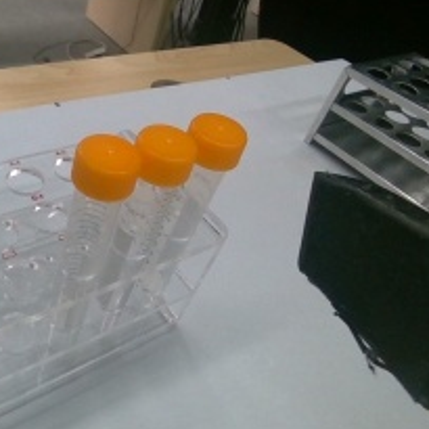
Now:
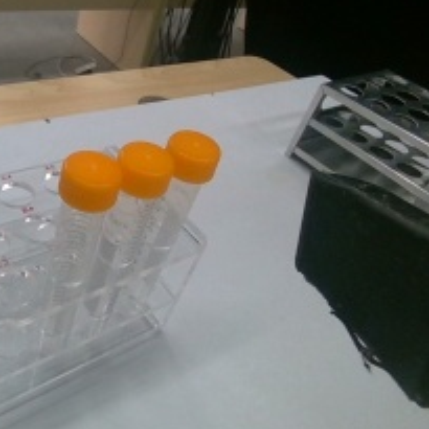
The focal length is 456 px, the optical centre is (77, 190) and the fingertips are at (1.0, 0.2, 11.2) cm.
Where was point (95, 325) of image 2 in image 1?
[107, 319]
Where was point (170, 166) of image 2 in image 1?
[193, 151]
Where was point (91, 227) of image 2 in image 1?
[105, 216]
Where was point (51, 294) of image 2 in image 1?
[61, 287]
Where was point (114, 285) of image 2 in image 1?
[128, 279]
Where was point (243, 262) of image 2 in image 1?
[262, 254]
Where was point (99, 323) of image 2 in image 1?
[111, 317]
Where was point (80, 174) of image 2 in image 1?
[95, 160]
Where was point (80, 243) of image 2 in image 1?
[93, 234]
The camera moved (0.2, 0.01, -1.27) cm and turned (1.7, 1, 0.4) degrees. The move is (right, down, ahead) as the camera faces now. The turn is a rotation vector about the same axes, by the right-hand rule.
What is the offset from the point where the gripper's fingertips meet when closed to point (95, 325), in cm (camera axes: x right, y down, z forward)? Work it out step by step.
In image 1: (107, 319)
Lens distortion: small
Without the rotation = (107, 319) rotated by (-1.7, -1, -0.4) degrees = (100, 333)
Disparity in y = 333 - 325 = 8 px, too small to triangulate
Depth ~ 20.7 cm
Right of the camera = (x - centre x) * depth / focal length = (95 - 77) * 20.7 / 456 = 0.8 cm
Down from the camera = (y - centre y) * depth / focal length = (325 - 190) * 20.7 / 456 = 6.1 cm
From the fingertips = (right, down, depth) - fingertips = (0.8, 6.1, 20.7) - (1.0, 0.2, 11.2) = (-0.2, 5.9, 9.5) cm
If I closed now, would that point be between the fingertips? no
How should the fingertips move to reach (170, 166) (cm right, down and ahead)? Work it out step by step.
In image 1: (193, 151)
Lens distortion: small
Without the rotation = (193, 151) rotated by (-1.7, -1, -0.4) degrees = (184, 164)
Disparity in x = 184 - 170 = 14 px
Pixels from centre = 184 - 77 = 107 px
Depth = (focal length * move right - pixels from centre * move ahead) / disparity = (456 * 0.2 - 107 * (-1.27)) / 14 = (91.2 - (-135.89)) / 14 = 227.09 / 14 = 16.2 cm
Right of the camera = (x - centre x) * depth / focal length = (170 - 77) * 16.2 / 456 = 3.3 cm
Down from the camera = (y - centre y) * depth / focal length = (166 - 190) * 16.2 / 456 = -0.9 cm
From the fingertips = (right, down, depth) - fingertips = (3.3, -0.9, 16.2) - (1.0, 0.2, 11.2) = (2.3, -1.1, 5.0) cm
If I closed now, would that point be between the fingertips? no
